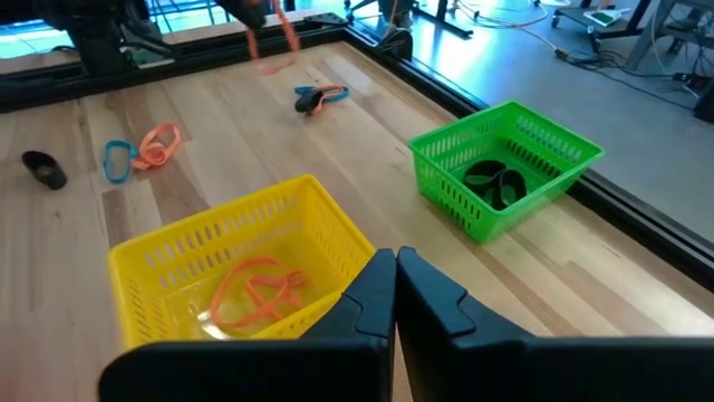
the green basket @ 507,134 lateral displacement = Right by 14.9 cm
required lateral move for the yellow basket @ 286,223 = Left
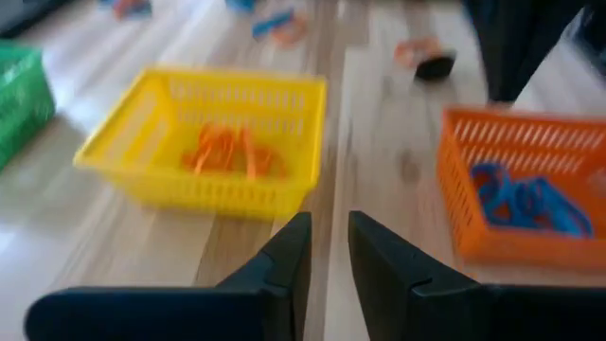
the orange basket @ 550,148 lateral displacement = Right by 19.1 cm
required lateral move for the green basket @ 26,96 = Left
